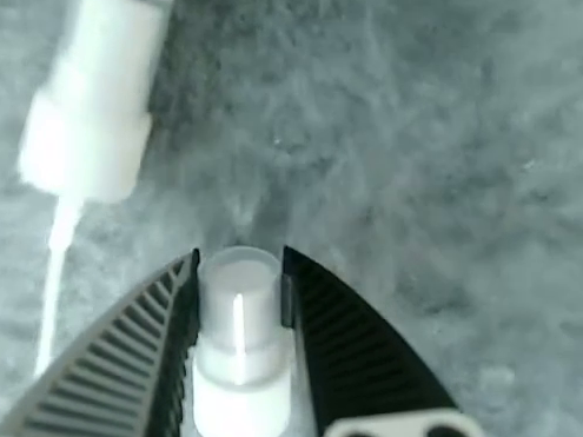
Q: Give the depth of pixel (10, 184) relative to the camera. Answer in a sentence.
A: The camera's distance to pixel (10, 184) comes out to 5.2 in.
Q: Does pixel (41, 419) or pixel (70, 202) sit farther from the camera? Answer in a sentence.
A: Measured from the camera, the farther of pixel (41, 419) and pixel (70, 202) is pixel (70, 202).
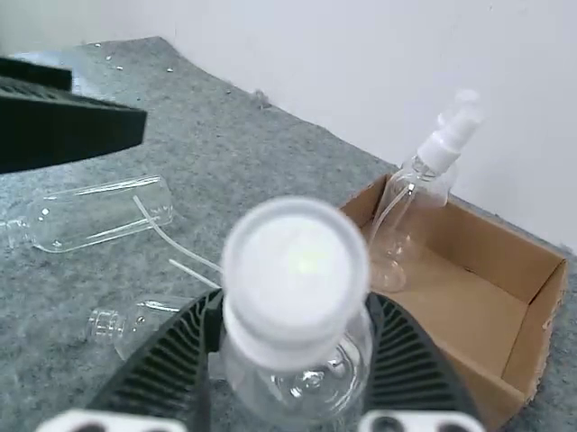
Q: Give the depth of pixel (48, 77) relative to the camera. Answer in a sentence.
A: The camera's distance to pixel (48, 77) comes out to 5.8 in.
Q: Does pixel (125, 337) or pixel (522, 328) sit farther from the camera? Answer in a sentence.
A: Measured from the camera, the farther of pixel (125, 337) and pixel (522, 328) is pixel (522, 328).
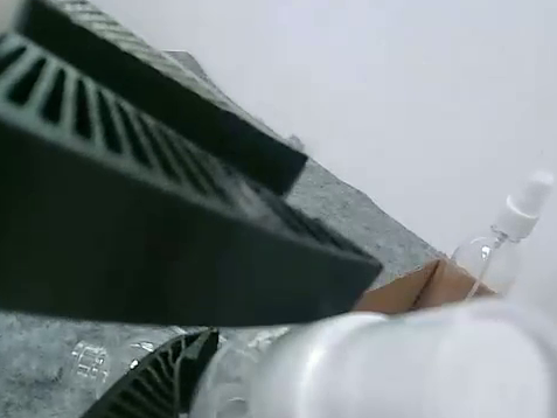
Q: Give the depth of pixel (49, 167) relative to the camera. Answer in a sentence.
A: The camera's distance to pixel (49, 167) comes out to 2.0 in.
Q: Does pixel (301, 138) or pixel (403, 266) sit farther from the camera? Answer in a sentence.
A: Measured from the camera, the farther of pixel (301, 138) and pixel (403, 266) is pixel (301, 138).
